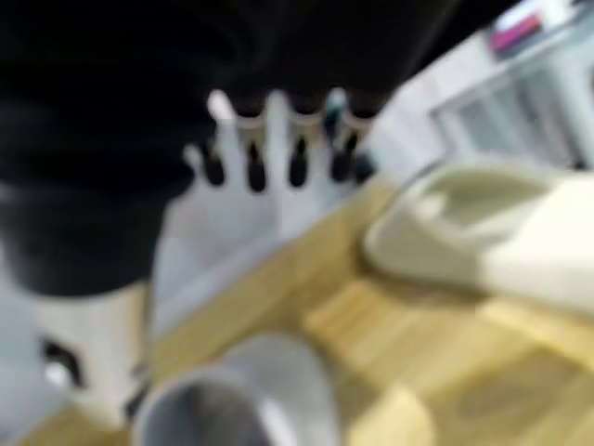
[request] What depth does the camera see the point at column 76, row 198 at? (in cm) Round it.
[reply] 8
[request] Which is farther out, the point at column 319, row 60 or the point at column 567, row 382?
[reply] point at column 567, row 382
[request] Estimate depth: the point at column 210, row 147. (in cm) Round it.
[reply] 17
